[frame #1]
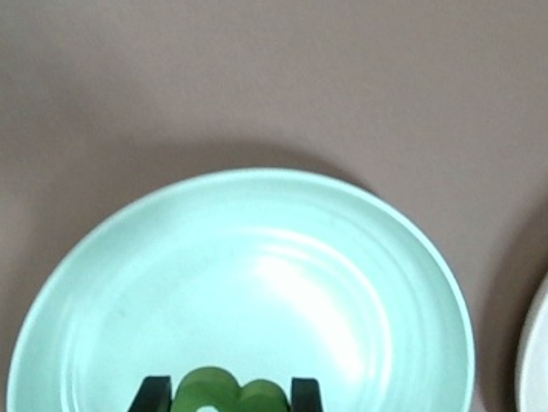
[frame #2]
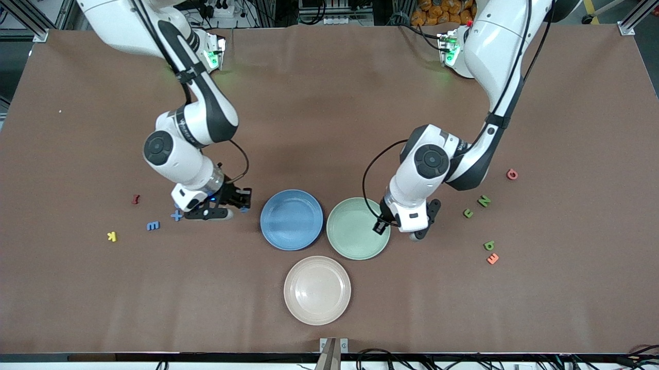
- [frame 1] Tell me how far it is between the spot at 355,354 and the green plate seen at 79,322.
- 12.6 cm.
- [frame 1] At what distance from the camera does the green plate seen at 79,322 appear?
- 24.4 cm.
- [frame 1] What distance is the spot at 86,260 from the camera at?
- 22.7 cm.
